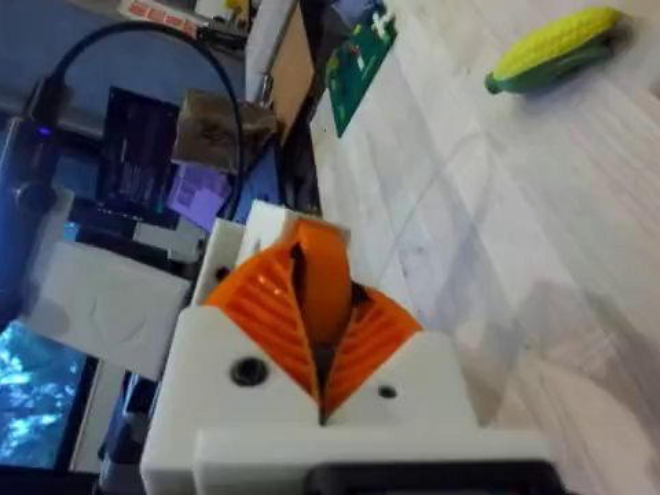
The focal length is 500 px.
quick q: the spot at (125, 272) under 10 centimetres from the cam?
nope
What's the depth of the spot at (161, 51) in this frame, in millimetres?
2972
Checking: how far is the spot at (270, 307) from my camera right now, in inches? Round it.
7
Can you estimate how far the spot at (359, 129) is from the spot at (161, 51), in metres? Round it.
2.75
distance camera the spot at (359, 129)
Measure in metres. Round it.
0.65
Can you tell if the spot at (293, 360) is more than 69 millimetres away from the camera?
yep
